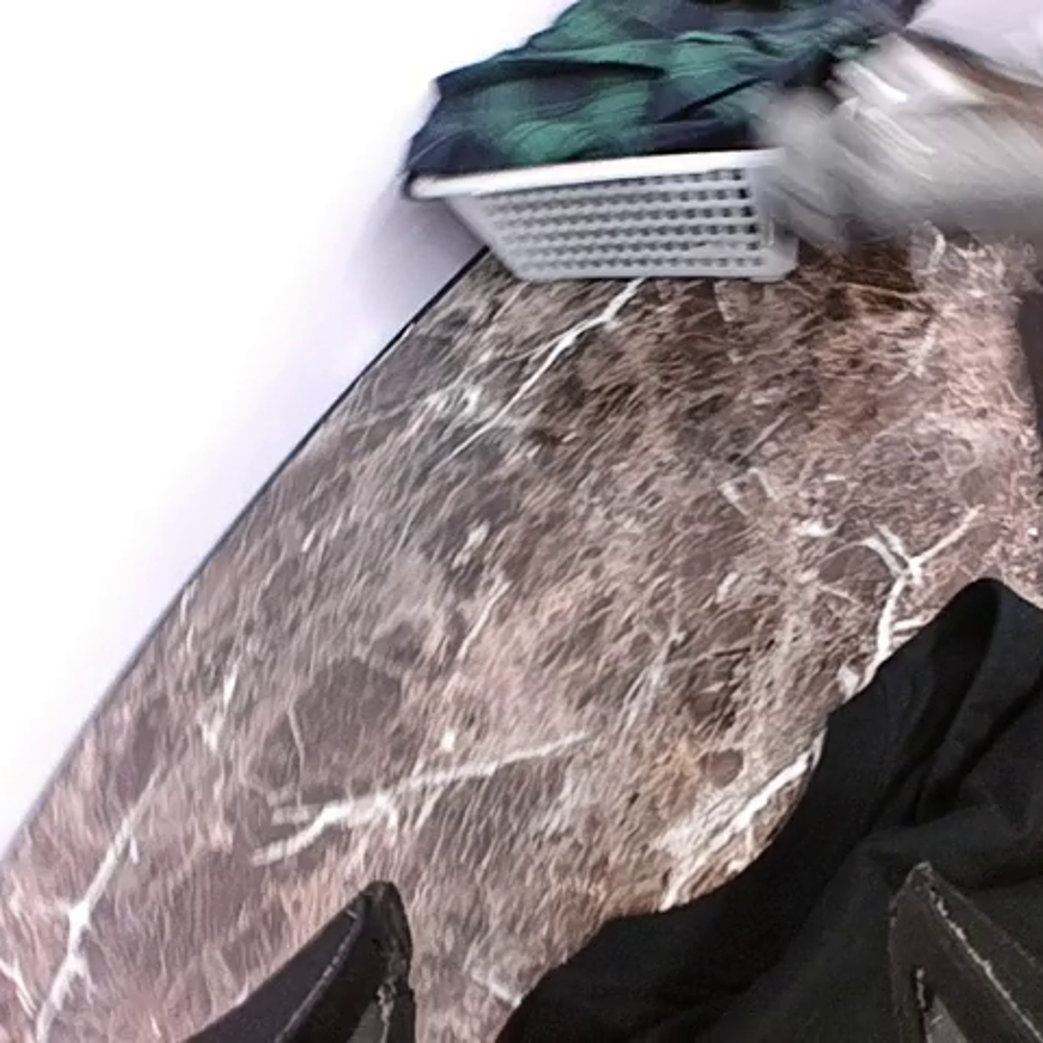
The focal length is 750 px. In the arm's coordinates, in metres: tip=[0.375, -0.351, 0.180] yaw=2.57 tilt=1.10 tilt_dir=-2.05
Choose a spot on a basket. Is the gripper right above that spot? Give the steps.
Basket: at (646, 216)
Where the gripper would land: (736, 982)
Offset right in the picture ≈ -0.013 m
Offset up in the picture ≈ 0.373 m
Picture right, in the arm's axes = (cos(yaw), sin(yaw)) = (cos(2.57), sin(2.57)) = (-0.841, 0.541)
Picture up, in the arm's axes = (-sin(yaw), cos(yaw)) = (-0.541, -0.841)
Move = offset right * picture right + offset up * picture up = -0.013 * (-0.841, 0.541) + 0.373 * (-0.541, -0.841) = (-0.191, -0.321) m
Target = tip + move = (0.375, -0.351) + (-0.191, -0.321) = (0.184, -0.672) m
Length of the move = sqrt((-0.191)^2 + (-0.321)^2) = 0.374 m
Lined up (within 0.02 m)? 0.374 >= 0.02, so no
